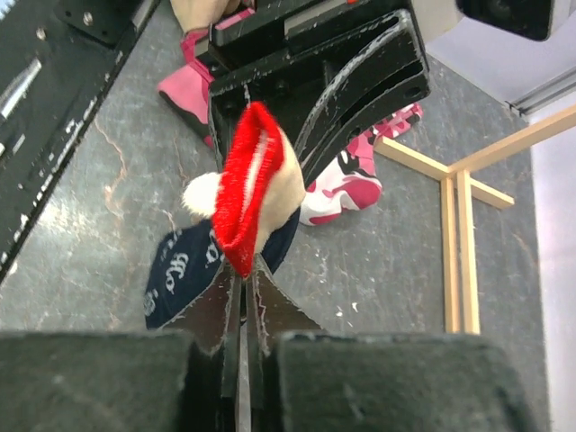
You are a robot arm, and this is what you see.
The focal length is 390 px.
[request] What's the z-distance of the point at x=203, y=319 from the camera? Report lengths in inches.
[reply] 3.3 in
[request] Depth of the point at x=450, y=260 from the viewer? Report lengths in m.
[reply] 0.560 m
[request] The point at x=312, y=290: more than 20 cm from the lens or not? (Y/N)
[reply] Y
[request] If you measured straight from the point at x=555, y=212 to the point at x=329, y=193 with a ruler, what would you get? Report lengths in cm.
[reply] 50.4 cm
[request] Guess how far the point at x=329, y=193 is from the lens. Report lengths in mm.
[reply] 459 mm
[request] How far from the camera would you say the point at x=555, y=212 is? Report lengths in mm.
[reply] 733 mm
